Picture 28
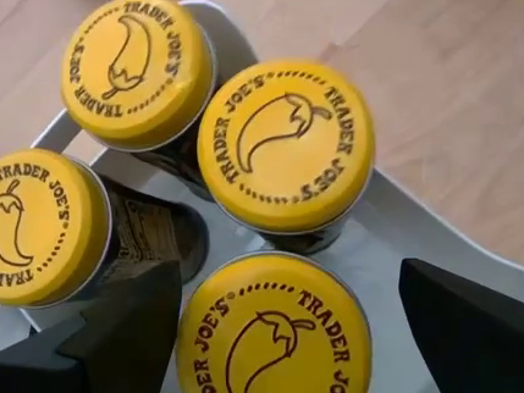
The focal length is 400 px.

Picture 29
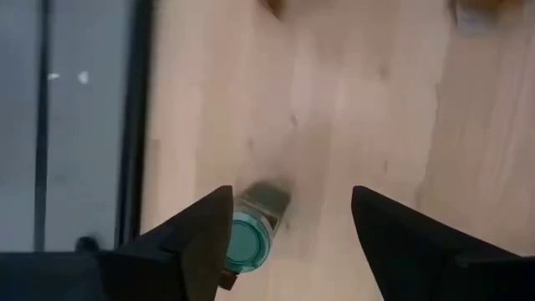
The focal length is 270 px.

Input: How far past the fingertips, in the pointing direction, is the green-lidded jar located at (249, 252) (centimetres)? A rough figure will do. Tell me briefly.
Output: Estimated 5 centimetres.
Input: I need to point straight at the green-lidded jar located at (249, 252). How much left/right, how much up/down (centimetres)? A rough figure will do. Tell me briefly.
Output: The move is 2 centimetres to the left and 7 centimetres down.
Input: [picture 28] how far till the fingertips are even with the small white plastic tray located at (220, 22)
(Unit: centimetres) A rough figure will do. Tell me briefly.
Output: Roughly 7 centimetres ahead of the tips.
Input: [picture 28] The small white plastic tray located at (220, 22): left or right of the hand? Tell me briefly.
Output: Looks like left.
